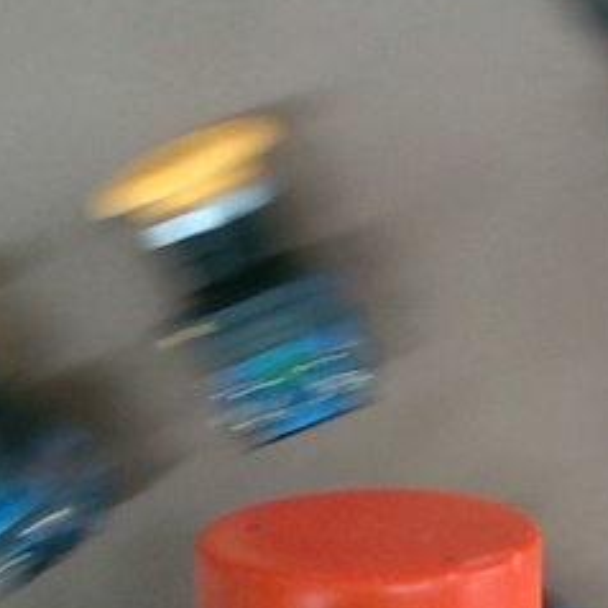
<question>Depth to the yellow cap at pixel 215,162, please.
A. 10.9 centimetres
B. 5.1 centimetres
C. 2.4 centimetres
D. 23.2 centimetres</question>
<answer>D</answer>
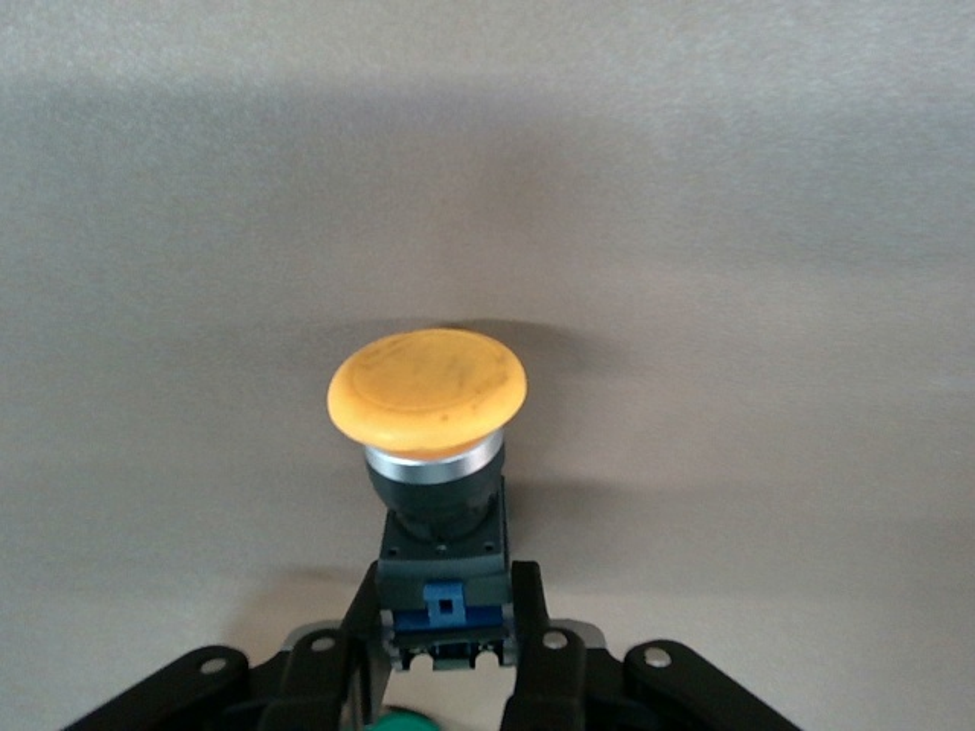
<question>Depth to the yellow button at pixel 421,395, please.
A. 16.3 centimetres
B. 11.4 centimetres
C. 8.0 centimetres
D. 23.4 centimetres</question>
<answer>B</answer>
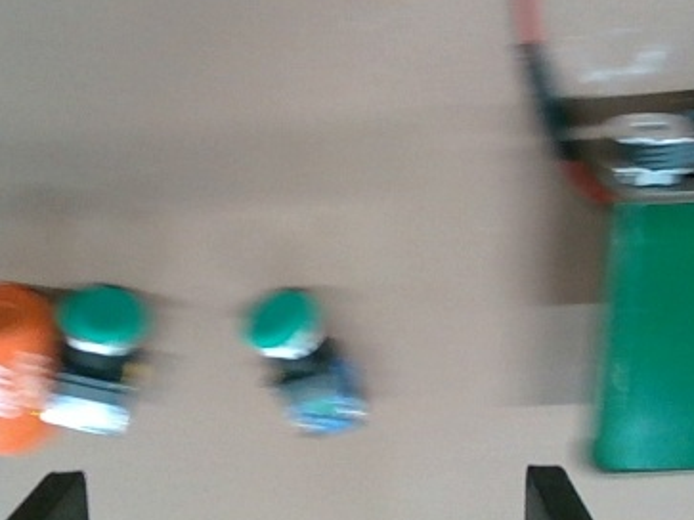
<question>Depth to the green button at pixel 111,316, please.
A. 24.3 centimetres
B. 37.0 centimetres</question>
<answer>B</answer>
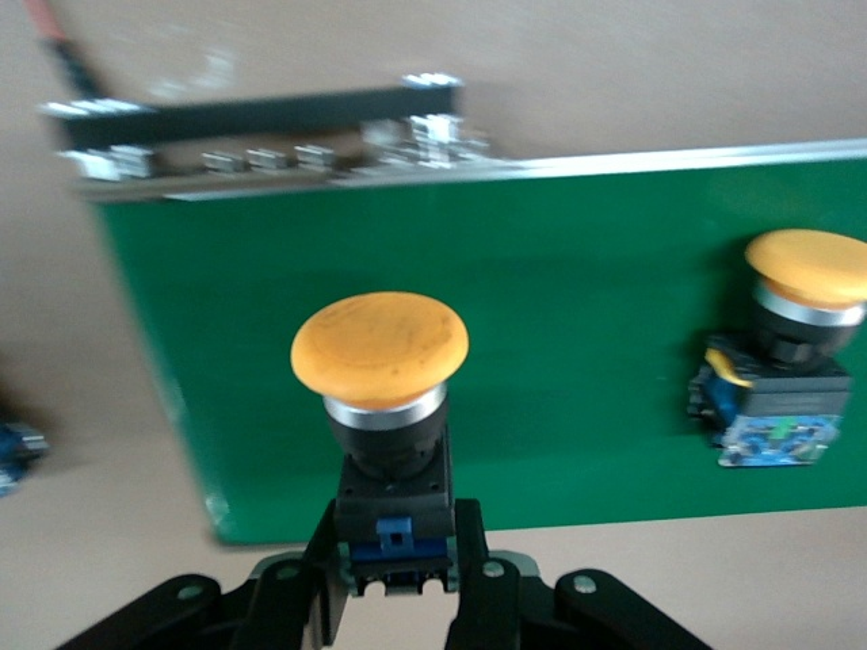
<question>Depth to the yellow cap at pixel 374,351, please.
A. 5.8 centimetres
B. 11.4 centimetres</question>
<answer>B</answer>
